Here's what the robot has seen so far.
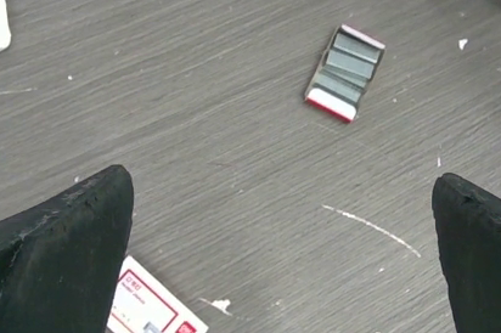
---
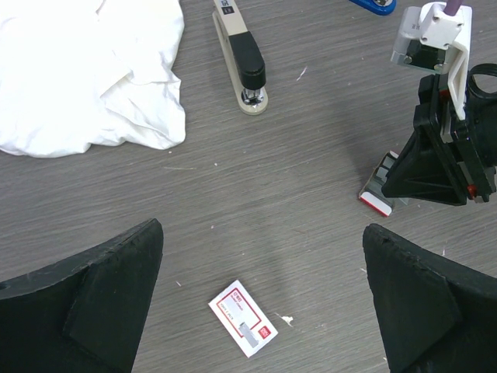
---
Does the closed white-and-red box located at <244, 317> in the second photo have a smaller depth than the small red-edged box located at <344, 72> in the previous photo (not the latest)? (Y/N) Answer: Y
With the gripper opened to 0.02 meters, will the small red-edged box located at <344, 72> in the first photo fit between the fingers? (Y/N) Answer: N
